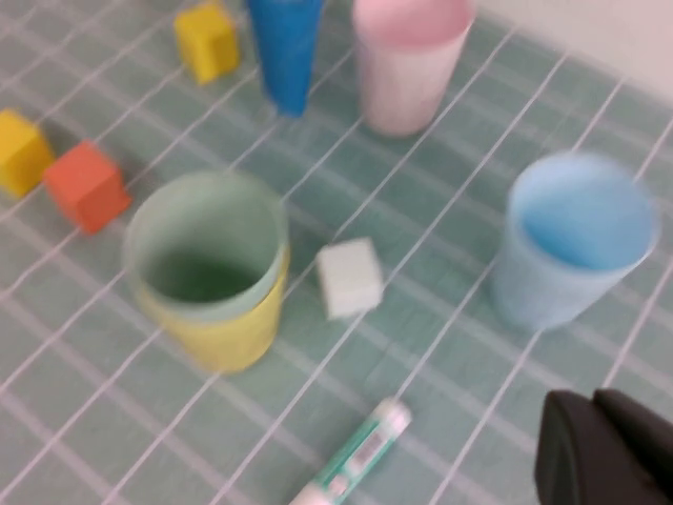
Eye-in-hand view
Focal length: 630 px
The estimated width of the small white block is 43mm.
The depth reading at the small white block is 428mm.
